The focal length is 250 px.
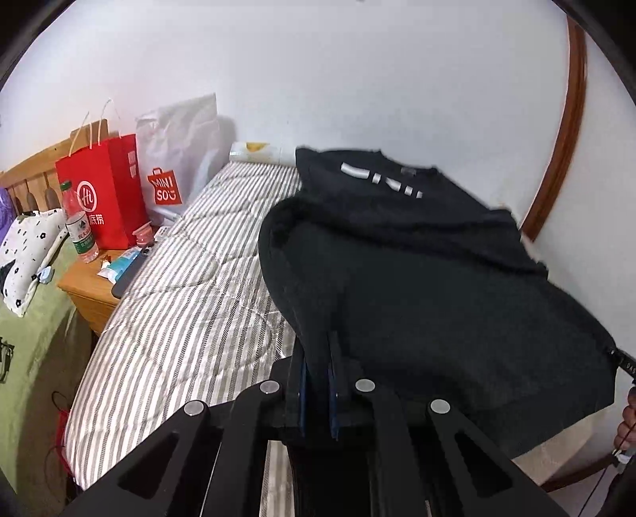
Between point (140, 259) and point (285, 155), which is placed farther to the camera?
point (285, 155)

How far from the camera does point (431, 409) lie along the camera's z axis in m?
0.064

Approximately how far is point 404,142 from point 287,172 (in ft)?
1.035

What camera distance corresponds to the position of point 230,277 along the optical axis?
10.28 inches

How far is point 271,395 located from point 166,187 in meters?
0.559

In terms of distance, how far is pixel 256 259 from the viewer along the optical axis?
289 mm

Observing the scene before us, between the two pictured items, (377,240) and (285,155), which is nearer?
(377,240)

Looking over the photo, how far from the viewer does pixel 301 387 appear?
8.1 cm

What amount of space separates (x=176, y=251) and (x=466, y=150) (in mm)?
724

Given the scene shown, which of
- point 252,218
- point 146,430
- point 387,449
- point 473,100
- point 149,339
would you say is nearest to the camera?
point 387,449

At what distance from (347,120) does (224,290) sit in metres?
0.500

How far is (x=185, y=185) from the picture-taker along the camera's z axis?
0.476 meters

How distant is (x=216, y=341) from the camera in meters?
0.204

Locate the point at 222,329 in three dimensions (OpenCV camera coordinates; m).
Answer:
(-0.087, 0.053, 0.214)

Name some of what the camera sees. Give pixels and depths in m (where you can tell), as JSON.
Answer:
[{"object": "black sweatshirt", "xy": [417, 278]}, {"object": "striped mattress", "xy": [191, 286], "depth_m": 0.242}]

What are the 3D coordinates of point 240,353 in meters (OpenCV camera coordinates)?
(-0.065, 0.071, 0.200)

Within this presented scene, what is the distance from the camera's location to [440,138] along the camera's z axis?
0.514 m

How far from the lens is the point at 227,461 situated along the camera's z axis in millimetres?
45
